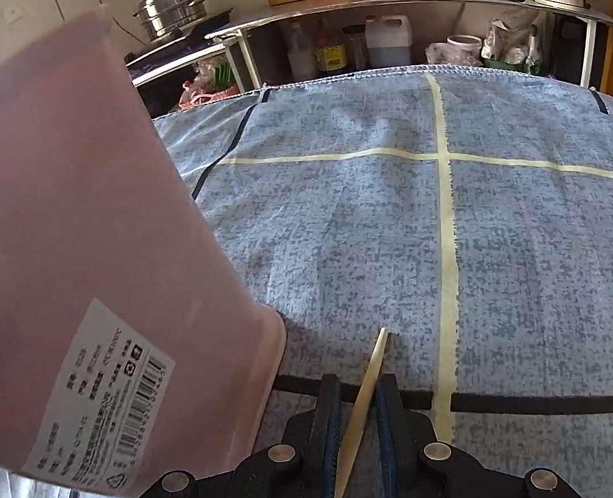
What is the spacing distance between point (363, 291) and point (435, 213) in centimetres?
6.0

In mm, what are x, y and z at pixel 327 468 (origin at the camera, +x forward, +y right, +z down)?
(70, 4, 52)

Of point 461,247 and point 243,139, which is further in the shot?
point 243,139

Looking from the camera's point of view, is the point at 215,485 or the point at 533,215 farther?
the point at 533,215

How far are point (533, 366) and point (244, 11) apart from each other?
1.523 metres

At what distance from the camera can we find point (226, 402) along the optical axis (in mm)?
112

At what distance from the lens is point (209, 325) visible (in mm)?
105

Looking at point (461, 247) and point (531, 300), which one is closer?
point (531, 300)

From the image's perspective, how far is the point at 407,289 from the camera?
0.469 ft

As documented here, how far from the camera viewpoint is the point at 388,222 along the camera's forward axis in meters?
0.174

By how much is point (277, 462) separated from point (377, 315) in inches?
3.20

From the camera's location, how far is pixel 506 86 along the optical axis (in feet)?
0.824

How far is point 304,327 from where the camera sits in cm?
14.6

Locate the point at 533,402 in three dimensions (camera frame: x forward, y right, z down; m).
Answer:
(0.094, 0.080, 0.053)

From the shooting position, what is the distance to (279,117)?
0.293 metres

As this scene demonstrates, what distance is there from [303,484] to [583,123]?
0.300 meters

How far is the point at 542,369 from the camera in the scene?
0.101 meters

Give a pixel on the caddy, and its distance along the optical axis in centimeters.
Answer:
(76, 282), 6.0 centimeters
